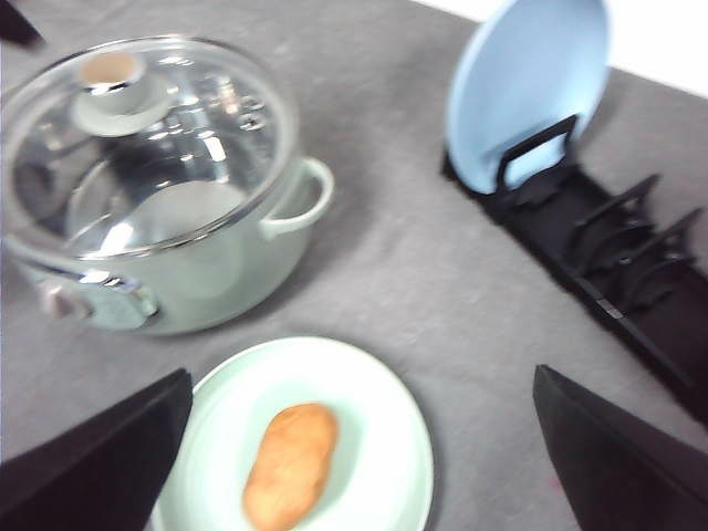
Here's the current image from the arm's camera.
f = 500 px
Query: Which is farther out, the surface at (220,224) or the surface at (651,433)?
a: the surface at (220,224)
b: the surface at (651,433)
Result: a
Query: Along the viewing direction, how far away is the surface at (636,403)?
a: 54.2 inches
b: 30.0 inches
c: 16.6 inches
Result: c
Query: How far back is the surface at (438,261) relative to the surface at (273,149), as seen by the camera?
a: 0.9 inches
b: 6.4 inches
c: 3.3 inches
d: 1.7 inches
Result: c
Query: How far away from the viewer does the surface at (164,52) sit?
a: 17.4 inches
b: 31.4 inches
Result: a
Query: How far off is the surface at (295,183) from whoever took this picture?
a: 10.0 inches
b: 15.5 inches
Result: b
